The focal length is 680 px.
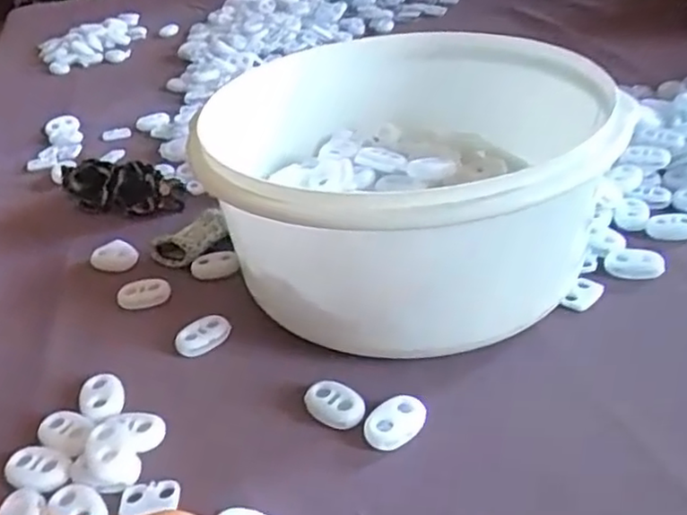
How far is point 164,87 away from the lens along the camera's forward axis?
1.737ft

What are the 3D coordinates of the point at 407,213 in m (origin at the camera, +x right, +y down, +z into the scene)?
(0.019, -0.013, 0.201)

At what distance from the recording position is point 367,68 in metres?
0.328

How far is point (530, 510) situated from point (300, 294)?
101 mm

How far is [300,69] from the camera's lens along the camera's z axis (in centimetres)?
32.2

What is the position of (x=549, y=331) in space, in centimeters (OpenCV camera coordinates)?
(7.7, 2.8, 25.7)

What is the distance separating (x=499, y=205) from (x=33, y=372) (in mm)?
196

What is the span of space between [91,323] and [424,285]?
15.5cm

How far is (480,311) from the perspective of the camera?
0.762 feet

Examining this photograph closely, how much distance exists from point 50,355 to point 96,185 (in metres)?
0.122

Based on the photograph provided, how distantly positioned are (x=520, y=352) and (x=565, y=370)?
0.055ft

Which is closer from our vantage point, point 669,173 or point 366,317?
point 366,317

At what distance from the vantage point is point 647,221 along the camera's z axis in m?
0.305

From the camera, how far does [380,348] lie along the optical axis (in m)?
0.246

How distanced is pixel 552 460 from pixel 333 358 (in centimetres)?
8.6

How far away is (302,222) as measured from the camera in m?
0.209

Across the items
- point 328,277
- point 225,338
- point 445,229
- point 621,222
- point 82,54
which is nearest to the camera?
point 445,229

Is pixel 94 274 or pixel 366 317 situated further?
pixel 94 274

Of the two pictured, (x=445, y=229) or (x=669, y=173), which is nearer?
(x=445, y=229)

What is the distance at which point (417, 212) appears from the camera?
0.201 meters

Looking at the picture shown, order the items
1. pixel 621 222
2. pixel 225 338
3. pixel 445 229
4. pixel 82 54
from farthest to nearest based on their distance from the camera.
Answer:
pixel 82 54 > pixel 621 222 > pixel 225 338 > pixel 445 229

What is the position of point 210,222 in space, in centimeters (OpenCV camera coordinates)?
(-6.6, -1.8, 34.1)

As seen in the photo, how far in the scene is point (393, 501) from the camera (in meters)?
0.206
